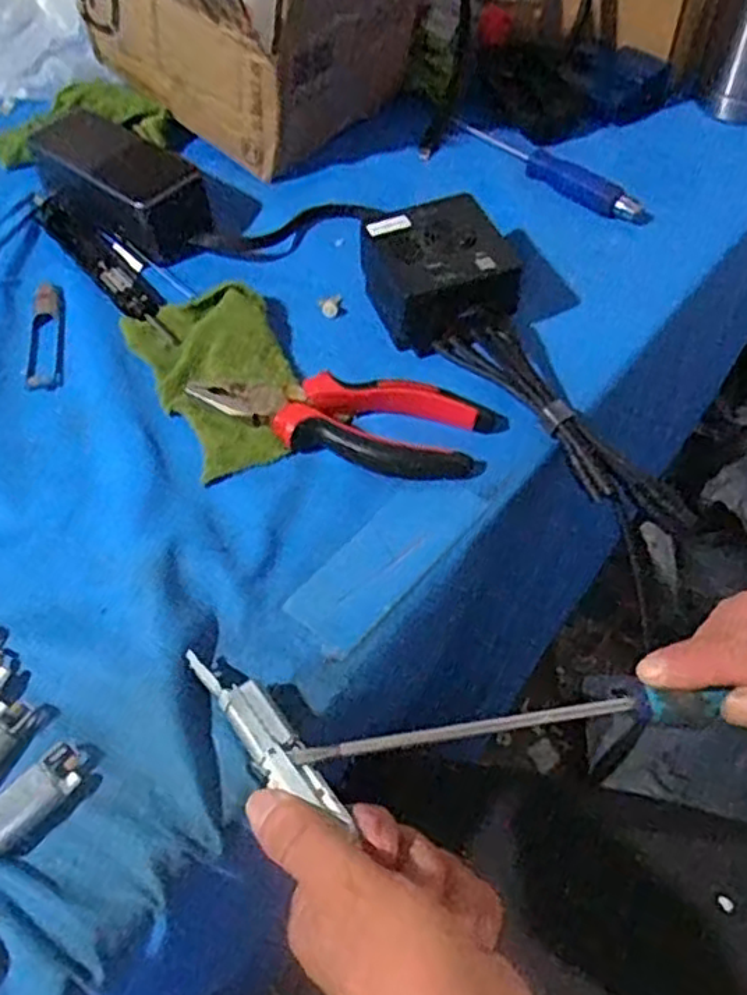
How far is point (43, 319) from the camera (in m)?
0.489
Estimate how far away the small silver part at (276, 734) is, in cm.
32.9
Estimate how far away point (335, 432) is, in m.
0.424
